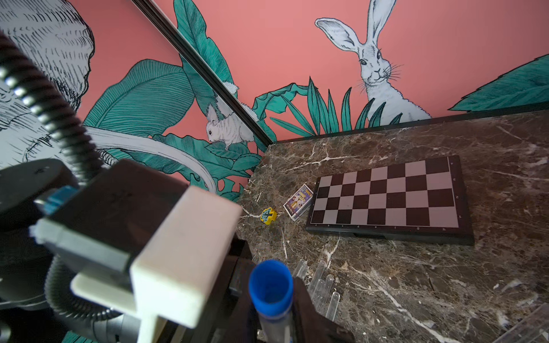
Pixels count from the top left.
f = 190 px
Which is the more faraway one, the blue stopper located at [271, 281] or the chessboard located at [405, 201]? the chessboard
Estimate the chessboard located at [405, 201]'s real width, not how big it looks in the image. 14.6cm
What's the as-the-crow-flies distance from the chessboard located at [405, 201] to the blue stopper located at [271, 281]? 36.5cm
